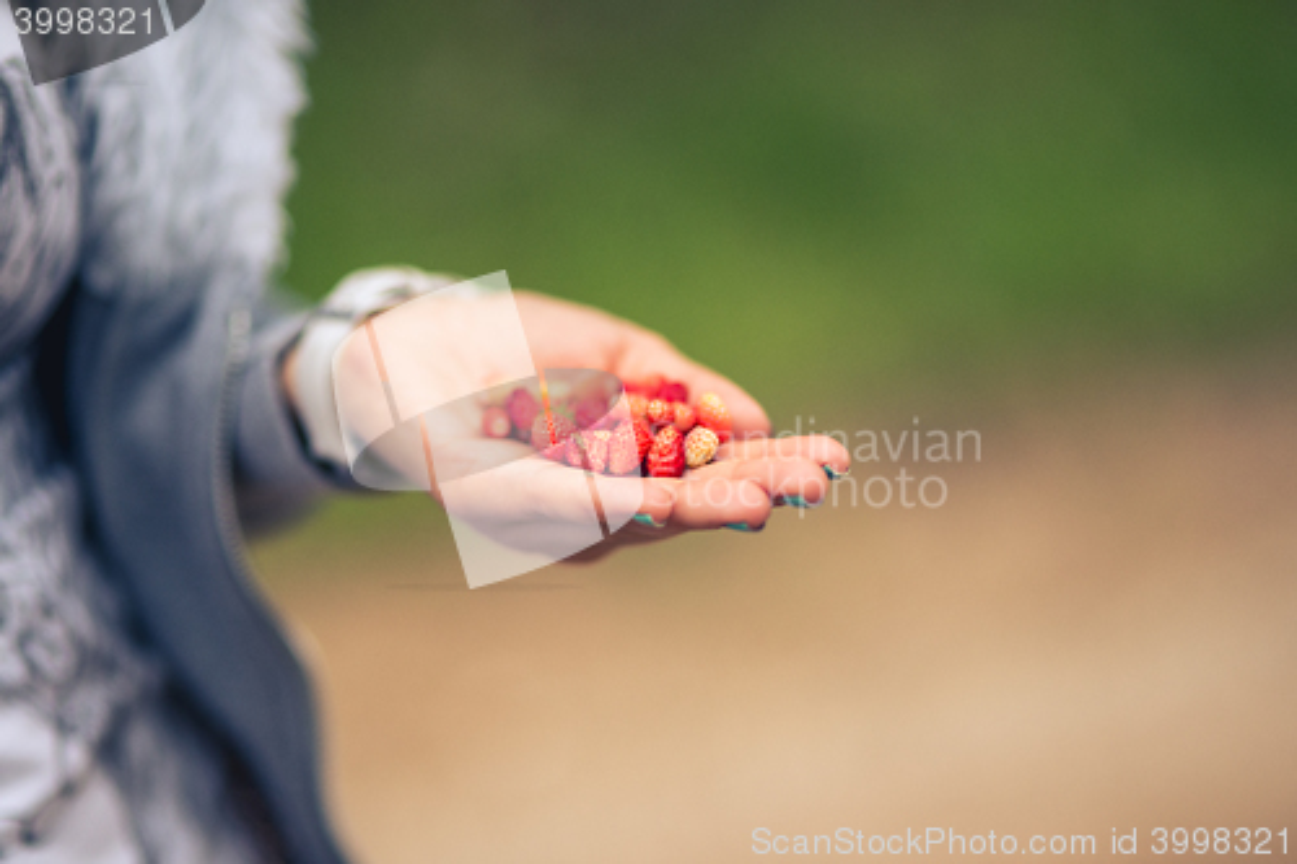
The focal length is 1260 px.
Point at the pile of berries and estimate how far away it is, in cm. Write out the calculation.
Pixel: (618, 429)
Edges: (483, 424), (730, 432)
Size in the image = sqrt((730 - 483)^2 + (432 - 424)^2) = 247 px
Actual size ≈ 7.5 cm
Depth = focal length * actual size / size in the image = 1260 * 7.5 / 247 = 38.3 cm
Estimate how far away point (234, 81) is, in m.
0.39
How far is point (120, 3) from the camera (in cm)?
34.9
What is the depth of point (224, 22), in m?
0.39
